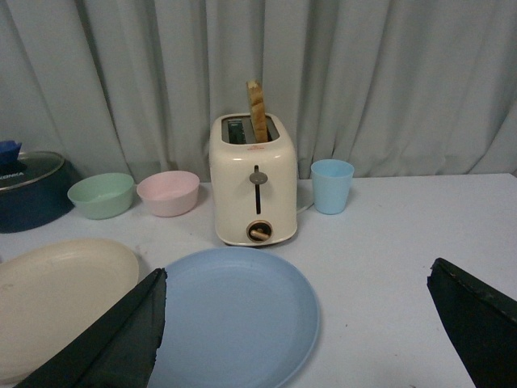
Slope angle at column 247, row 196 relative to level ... 89 deg
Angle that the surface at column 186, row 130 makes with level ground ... 86 deg
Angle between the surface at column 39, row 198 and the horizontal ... 84 deg
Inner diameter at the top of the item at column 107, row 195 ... 10.0 centimeters
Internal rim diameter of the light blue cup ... 7.5 centimeters
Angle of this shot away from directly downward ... 60 deg
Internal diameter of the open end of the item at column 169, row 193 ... 10.3 centimeters
